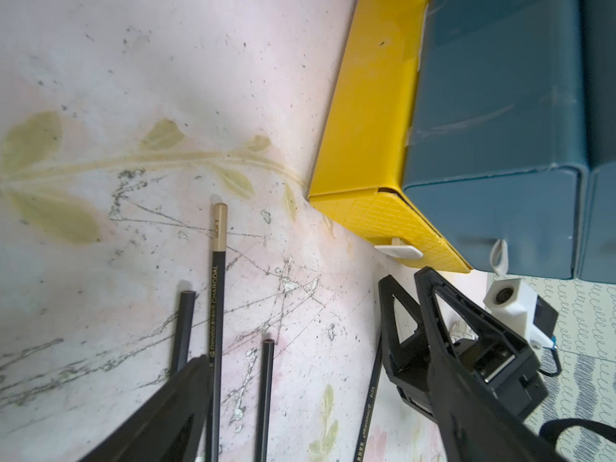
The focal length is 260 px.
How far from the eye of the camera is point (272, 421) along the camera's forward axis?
17.9cm

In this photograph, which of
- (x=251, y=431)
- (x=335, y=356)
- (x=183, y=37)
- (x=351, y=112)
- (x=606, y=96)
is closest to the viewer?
(x=606, y=96)

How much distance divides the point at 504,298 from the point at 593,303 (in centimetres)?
58.2

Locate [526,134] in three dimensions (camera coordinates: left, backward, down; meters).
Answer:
(-0.093, -0.105, -0.039)

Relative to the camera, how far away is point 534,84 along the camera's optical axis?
10.9 centimetres

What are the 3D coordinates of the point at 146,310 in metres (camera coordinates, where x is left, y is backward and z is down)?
(0.076, -0.128, 0.035)

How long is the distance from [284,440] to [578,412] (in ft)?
2.298

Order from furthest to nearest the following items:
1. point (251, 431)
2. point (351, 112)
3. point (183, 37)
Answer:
1. point (351, 112)
2. point (251, 431)
3. point (183, 37)

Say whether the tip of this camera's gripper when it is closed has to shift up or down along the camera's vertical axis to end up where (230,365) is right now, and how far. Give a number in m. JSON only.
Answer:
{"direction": "down", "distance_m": 0.026}

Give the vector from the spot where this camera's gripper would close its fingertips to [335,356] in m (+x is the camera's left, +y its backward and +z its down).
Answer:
(-0.020, -0.129, 0.053)

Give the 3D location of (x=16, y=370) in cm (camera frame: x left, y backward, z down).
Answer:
(10.5, -10.0, 4.7)

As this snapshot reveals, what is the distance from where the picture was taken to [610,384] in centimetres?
50.4

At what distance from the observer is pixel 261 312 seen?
0.173m

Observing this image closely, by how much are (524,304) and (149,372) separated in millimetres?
278

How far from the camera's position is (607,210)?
0.106 meters

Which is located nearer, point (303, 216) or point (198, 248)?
point (198, 248)

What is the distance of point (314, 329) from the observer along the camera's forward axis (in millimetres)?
208

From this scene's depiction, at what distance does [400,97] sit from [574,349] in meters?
0.745

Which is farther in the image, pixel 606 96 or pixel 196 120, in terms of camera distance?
pixel 196 120

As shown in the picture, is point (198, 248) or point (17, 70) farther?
point (198, 248)

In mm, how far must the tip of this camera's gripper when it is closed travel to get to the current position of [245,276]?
84

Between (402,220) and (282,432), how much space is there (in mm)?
162

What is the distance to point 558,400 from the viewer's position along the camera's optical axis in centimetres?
54.3

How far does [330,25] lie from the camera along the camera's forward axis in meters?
0.223

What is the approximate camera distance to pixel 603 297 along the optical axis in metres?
0.558

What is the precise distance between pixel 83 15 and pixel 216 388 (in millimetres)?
175

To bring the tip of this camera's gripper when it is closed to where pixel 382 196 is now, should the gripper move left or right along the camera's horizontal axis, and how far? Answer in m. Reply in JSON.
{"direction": "right", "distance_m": 0.039}
